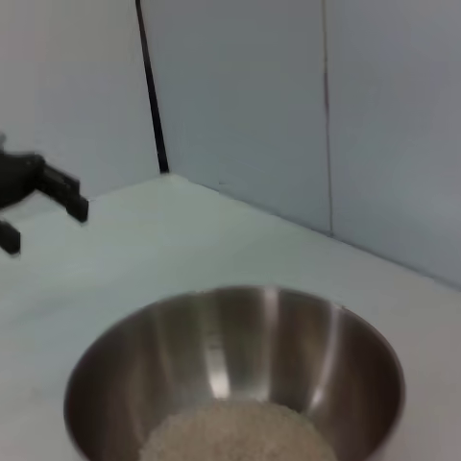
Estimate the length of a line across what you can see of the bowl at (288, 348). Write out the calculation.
Real size ≈ 21.9 cm
Opposite edges: (72, 374), (402, 374)
Size in the image = 402 − 72 = 330 px
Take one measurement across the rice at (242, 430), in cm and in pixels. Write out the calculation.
Real size ≈ 12.3 cm
Opposite edges: (154, 430), (316, 430)
Size in the image = 316 − 154 = 162 px
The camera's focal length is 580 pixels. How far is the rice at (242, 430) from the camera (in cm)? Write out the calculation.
Distance from the camera = focal length × real size / size in the image = 580 × 12.3 / 162 = 44.0 cm
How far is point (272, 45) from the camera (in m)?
0.70
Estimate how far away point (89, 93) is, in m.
0.94
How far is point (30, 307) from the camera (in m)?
0.69
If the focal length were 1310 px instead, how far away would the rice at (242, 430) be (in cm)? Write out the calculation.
Distance from the camera = focal length × real size / size in the image = 1310 × 12.3 / 162 = 99.5 cm
